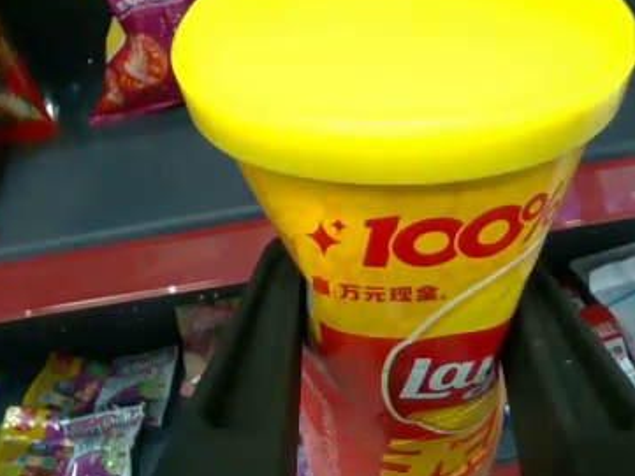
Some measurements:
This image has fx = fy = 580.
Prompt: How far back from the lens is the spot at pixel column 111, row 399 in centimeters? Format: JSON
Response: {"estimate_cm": 79.1}

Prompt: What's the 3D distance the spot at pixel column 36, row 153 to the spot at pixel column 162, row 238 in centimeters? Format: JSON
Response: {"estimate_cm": 20.4}

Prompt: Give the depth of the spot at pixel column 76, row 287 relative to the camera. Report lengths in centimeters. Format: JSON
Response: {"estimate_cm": 39.2}

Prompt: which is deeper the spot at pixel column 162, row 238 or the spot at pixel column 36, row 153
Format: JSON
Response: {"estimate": "spot at pixel column 36, row 153"}

